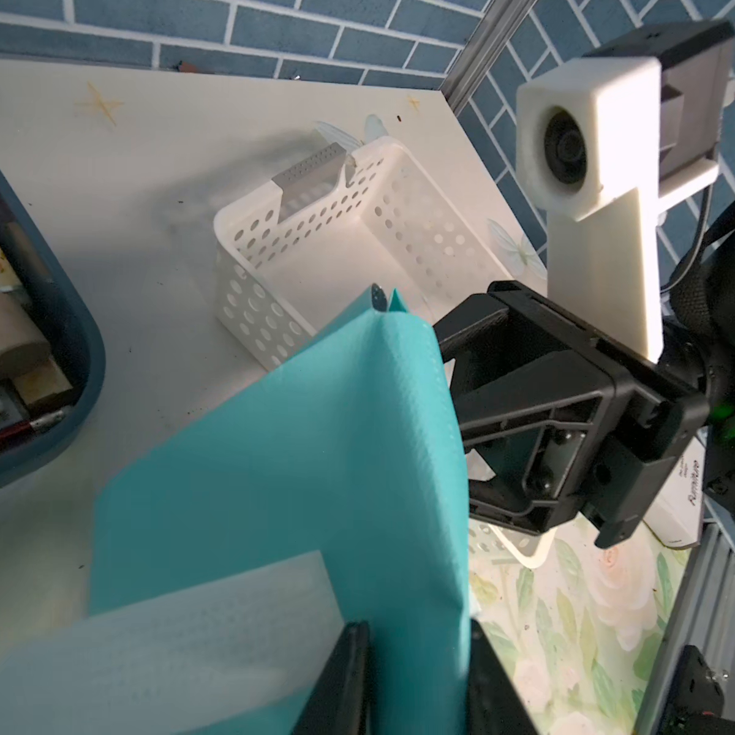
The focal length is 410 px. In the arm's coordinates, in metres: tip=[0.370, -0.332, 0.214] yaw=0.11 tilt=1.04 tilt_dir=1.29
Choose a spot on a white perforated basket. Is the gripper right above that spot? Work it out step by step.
White perforated basket: at (349, 223)
Where the gripper would land: (226, 615)
Offset right in the picture ≈ 0.053 m
Offset up in the picture ≈ 0.326 m
Picture right, in the arm's axes = (cos(yaw), sin(yaw)) = (cos(0.11), sin(0.11)) = (0.994, 0.110)
Picture up, in the arm's axes = (-sin(yaw), cos(yaw)) = (-0.110, 0.994)
Move = offset right · picture right + offset up · picture up = 0.053 · (0.994, 0.110) + 0.326 · (-0.110, 0.994) = (0.017, 0.330) m
Goal = tip + move = (0.370, -0.332) + (0.017, 0.330) = (0.387, -0.002) m
Length of the move = √(0.017² + 0.330²) = 0.330 m
Lined up (within 0.02 m)? 0.330 ≥ 0.02, so no
